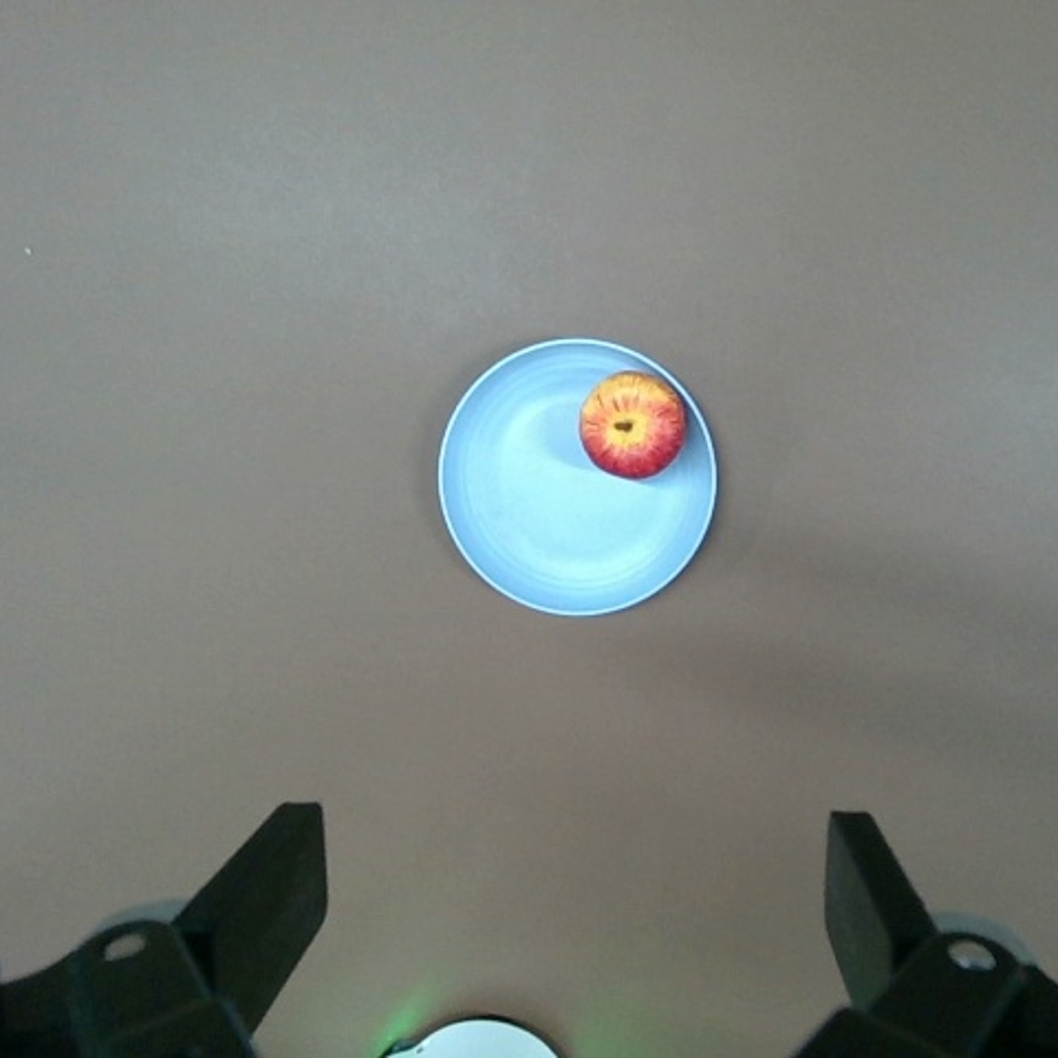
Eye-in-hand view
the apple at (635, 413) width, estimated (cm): 6.9
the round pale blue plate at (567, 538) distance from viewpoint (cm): 64.1
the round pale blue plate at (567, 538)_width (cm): 20.0
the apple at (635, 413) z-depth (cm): 56.5
